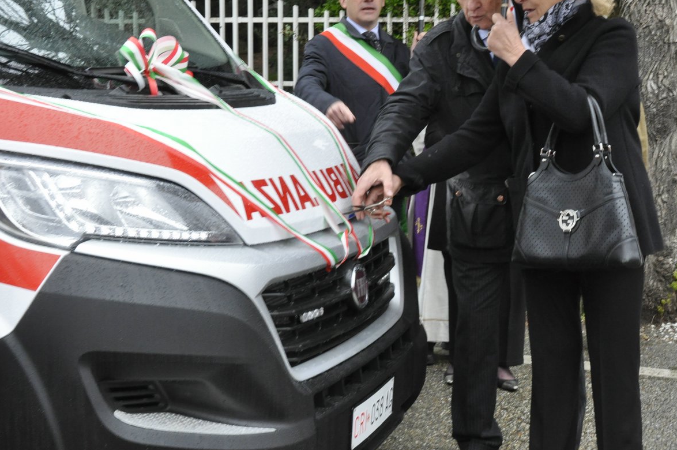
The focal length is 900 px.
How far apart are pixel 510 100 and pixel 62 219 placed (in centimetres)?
142

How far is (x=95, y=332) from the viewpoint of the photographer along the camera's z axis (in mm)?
2030

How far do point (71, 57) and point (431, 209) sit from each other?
1.98 m

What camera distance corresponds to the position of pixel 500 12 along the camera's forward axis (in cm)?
323

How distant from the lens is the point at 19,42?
8.07 ft

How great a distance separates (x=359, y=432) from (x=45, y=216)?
41.2 inches

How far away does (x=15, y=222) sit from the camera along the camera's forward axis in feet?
6.80

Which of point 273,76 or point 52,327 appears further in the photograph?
point 273,76

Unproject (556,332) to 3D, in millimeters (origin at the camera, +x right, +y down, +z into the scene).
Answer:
(683, 338, 2799)

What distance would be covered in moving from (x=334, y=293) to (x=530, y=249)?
578 mm

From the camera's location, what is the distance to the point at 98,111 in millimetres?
2242

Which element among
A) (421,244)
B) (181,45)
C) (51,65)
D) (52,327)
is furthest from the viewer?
(421,244)

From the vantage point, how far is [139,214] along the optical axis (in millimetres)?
2175

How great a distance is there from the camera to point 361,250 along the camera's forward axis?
2.66 m

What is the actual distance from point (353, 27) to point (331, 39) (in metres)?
0.13

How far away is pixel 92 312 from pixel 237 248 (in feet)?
1.25

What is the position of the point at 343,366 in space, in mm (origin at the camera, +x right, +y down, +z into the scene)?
(14, 386, 2460)

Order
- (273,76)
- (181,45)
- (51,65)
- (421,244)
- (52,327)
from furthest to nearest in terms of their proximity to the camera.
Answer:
1. (273,76)
2. (421,244)
3. (181,45)
4. (51,65)
5. (52,327)

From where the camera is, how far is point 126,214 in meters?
2.16

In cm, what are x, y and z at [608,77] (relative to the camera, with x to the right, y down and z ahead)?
(78, -43, 254)

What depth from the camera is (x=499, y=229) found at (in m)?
3.28

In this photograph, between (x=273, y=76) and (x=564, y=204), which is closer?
(x=564, y=204)

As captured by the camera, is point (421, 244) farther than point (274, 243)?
Yes
